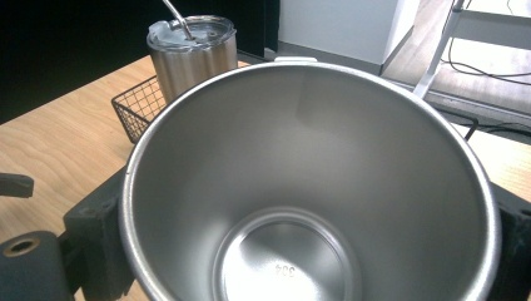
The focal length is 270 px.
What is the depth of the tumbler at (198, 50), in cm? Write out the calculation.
Physical size ≈ 8.1 cm
Edges: (154, 64), (234, 40)
Size in pixels = sqrt((234 - 154)^2 + (64 - 40)^2) = 84 px
Depth = focal length * physical size / size in pixels = 270 * 8.1 / 84 = 26.0 cm
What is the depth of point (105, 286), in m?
0.066
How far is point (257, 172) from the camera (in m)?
0.110
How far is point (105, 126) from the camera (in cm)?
43.7
